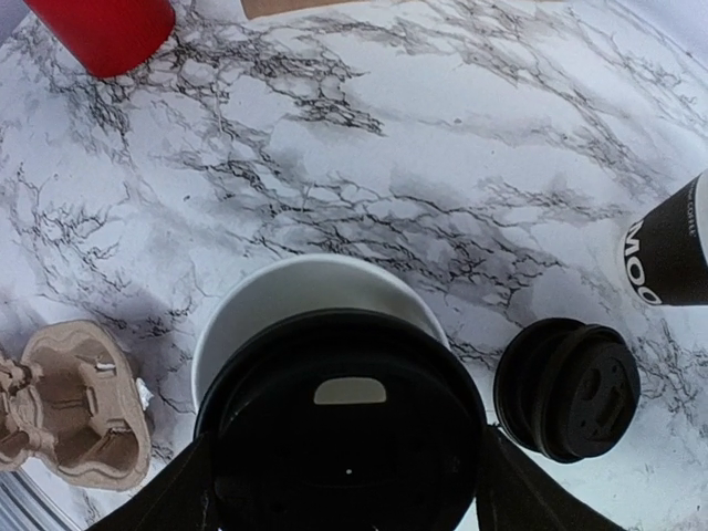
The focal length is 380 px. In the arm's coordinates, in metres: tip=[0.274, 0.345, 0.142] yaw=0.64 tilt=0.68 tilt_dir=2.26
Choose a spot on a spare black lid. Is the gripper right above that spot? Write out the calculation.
Spare black lid: pixel (566, 387)
Spot straight below the gripper: (349, 456)
Error right in the image ≈ 0.116 m
Error up in the image ≈ 0.001 m
Image right, in the arm's axes = (cos(yaw), sin(yaw)) = (cos(0.64), sin(0.64)) = (0.802, 0.597)
Image up, in the arm's axes = (-sin(yaw), cos(yaw)) = (-0.597, 0.802)
Move = error right · image right + error up · image up = 0.116 · (0.802, 0.597) + 0.001 · (-0.597, 0.802) = (0.092, 0.070) m
Goal = tip + move = (0.274, 0.345) + (0.092, 0.070) = (0.366, 0.415) m
Distance to move = √(0.092² + 0.070²) = 0.116 m
Lined up (within 0.02 m)? 0.116 ≥ 0.02, so no
